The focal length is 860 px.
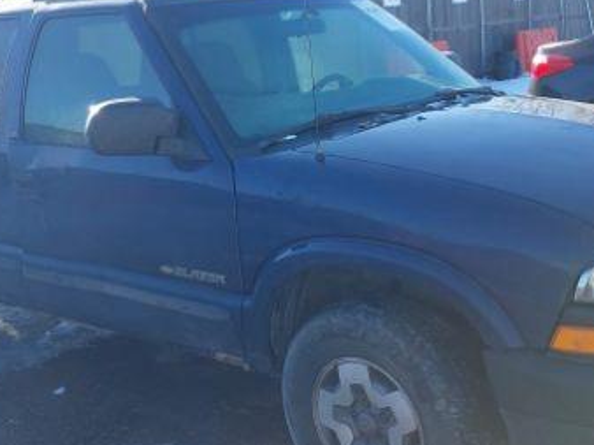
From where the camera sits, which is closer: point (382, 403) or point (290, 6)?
point (382, 403)

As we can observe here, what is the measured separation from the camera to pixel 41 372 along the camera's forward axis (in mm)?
4762

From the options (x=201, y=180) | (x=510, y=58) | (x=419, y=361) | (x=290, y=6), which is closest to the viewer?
(x=419, y=361)

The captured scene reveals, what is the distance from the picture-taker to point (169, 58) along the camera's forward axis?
3503mm

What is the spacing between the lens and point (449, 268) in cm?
269

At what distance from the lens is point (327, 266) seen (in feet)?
9.78

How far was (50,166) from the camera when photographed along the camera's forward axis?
391 cm

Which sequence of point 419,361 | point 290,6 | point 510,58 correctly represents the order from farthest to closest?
point 510,58, point 290,6, point 419,361

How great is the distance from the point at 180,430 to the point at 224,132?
1.47 meters

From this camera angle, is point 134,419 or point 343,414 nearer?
point 343,414

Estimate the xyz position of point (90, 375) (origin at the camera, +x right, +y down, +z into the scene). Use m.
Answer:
(-1.12, 0.83, 4.65)

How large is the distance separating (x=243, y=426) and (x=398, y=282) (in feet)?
4.55

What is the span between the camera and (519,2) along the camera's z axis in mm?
19155

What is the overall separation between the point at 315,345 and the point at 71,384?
2.05 meters

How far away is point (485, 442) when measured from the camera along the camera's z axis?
9.01ft

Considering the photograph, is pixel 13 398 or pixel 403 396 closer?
pixel 403 396

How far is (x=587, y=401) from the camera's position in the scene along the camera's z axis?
2531mm

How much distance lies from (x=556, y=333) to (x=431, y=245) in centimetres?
46

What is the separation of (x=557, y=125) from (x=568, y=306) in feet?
3.40

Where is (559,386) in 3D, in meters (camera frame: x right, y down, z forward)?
(0.77, 0.48, 2.54)

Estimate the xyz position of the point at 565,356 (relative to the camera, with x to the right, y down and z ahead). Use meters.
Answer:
(0.80, 0.40, 2.56)

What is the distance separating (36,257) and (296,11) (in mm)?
1697

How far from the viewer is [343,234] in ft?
9.53
